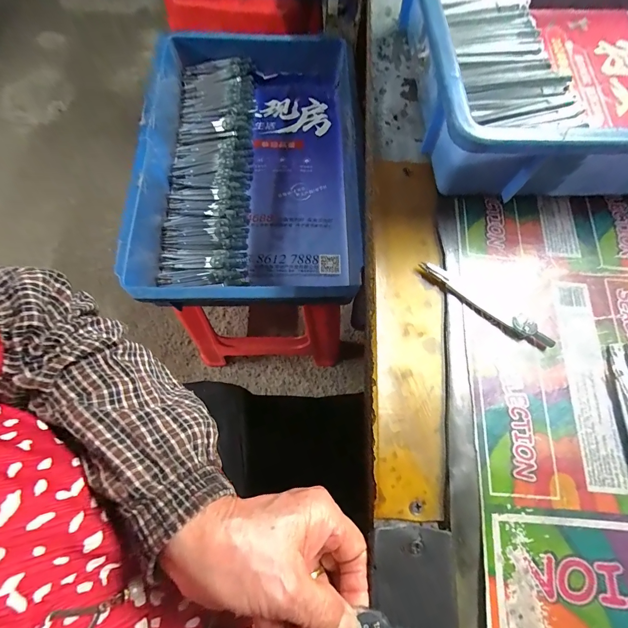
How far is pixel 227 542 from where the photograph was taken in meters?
0.17

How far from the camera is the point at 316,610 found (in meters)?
0.17

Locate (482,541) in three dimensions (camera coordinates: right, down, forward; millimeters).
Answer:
(105, 142, 209)

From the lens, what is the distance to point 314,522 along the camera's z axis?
192 mm

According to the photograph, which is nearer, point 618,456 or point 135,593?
point 135,593

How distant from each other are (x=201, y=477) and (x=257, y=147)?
1.550 ft

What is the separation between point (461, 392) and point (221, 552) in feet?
0.59

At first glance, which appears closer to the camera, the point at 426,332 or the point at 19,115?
the point at 426,332

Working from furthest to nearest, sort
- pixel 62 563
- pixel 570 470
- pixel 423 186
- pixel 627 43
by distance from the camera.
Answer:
pixel 627 43
pixel 423 186
pixel 570 470
pixel 62 563

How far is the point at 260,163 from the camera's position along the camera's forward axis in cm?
49.8

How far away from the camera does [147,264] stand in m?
0.43

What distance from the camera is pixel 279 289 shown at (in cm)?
36.9

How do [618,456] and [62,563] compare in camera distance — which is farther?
[618,456]

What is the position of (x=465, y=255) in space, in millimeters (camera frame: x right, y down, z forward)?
(125, -48, 279)

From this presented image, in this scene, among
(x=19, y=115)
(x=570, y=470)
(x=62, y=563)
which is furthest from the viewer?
(x=19, y=115)

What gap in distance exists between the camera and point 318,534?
191 millimetres

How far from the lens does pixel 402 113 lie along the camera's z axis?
332mm

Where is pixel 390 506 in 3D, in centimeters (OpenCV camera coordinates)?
(5.0, 12.5, 21.9)

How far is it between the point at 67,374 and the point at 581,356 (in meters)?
0.37

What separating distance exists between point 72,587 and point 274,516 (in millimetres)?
106

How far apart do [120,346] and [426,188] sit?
0.28m

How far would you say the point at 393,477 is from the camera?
0.23 m

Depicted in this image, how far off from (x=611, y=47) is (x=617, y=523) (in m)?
0.47
